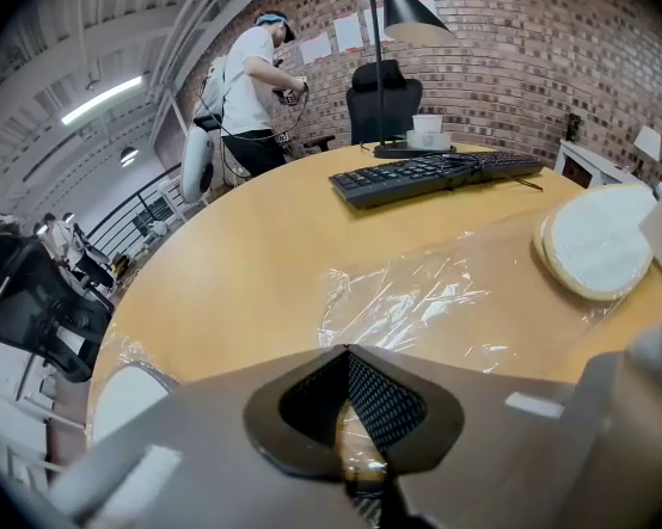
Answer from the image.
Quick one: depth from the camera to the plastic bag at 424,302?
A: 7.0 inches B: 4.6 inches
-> B: 4.6 inches
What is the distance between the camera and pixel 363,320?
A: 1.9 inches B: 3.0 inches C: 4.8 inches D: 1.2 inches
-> C: 4.8 inches
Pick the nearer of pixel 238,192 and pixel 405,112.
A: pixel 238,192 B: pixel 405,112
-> A: pixel 238,192
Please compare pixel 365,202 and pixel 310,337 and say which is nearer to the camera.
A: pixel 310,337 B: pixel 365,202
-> A: pixel 310,337
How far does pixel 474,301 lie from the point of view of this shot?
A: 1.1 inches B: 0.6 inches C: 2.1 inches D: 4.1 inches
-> D: 4.1 inches
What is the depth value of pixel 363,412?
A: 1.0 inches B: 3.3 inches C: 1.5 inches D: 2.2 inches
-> B: 3.3 inches
